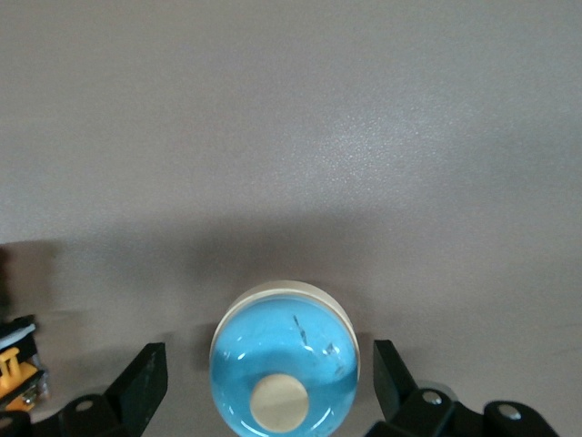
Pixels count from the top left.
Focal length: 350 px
**What is the distance between the camera and pixel (231, 166)?**
About 0.155m

**For this image, determine the depth of pixel (113, 245).**
About 0.159m

**What is the distance between the camera and pixel (380, 40)?**
About 0.150m

**Estimate how far pixel (320, 305) lies from pixel (514, 232) in the physical scene.**
About 0.092m

**Could you tell me how far apart pixel (380, 40) and pixel (231, 166) really are?**
About 0.084m

